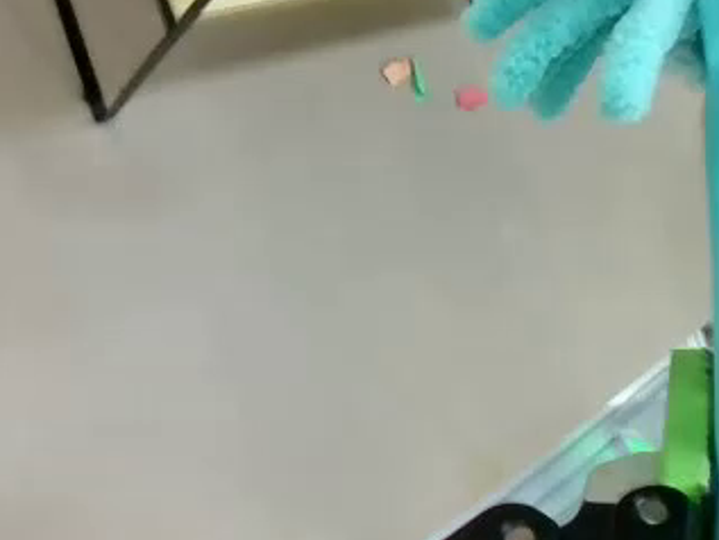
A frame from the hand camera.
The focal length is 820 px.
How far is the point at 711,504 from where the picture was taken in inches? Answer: 4.3
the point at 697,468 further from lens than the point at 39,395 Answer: No.
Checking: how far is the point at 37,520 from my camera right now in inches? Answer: 20.2
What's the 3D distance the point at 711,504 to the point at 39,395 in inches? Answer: 20.3
